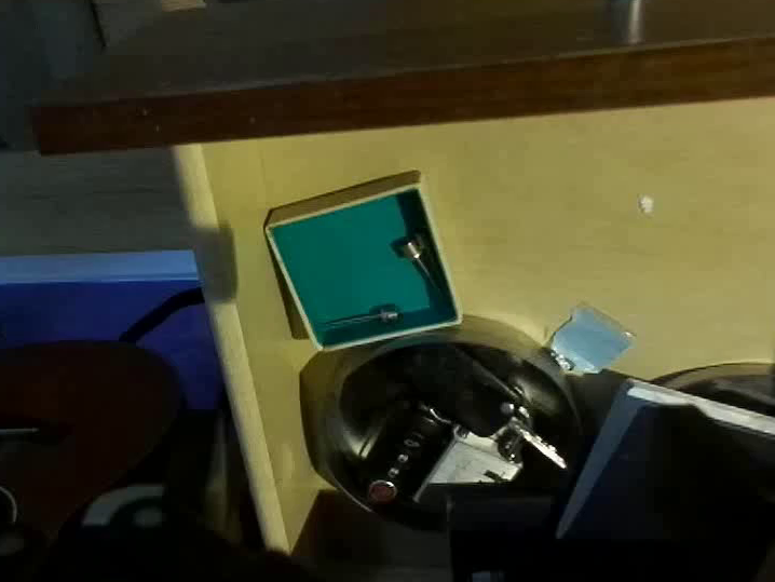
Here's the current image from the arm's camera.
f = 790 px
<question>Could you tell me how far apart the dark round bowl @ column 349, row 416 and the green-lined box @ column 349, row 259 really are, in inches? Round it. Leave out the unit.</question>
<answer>4</answer>
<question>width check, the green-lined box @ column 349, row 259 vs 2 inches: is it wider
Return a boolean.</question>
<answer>True</answer>
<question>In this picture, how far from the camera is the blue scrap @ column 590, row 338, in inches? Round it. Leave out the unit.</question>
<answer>15</answer>
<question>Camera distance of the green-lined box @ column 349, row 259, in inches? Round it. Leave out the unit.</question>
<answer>14</answer>
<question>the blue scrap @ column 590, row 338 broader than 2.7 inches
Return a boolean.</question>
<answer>False</answer>
